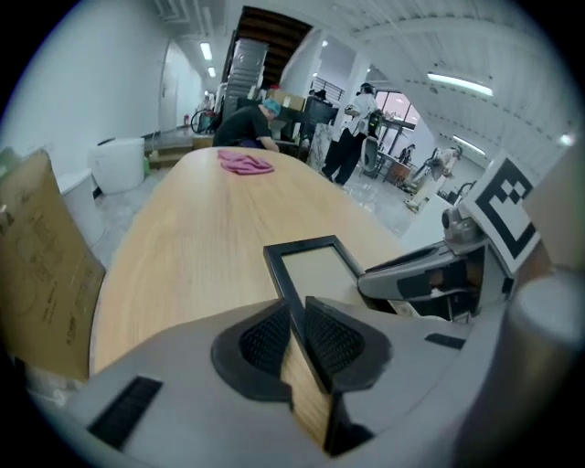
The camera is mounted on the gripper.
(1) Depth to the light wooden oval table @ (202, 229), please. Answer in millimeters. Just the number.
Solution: 170
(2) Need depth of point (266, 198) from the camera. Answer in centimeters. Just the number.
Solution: 27.0
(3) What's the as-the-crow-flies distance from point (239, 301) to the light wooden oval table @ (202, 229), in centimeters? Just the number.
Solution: 11.5
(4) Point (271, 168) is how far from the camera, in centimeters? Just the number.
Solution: 40.3
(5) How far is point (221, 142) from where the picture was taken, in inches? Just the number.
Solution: 41.9
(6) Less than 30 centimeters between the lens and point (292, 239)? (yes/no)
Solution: yes
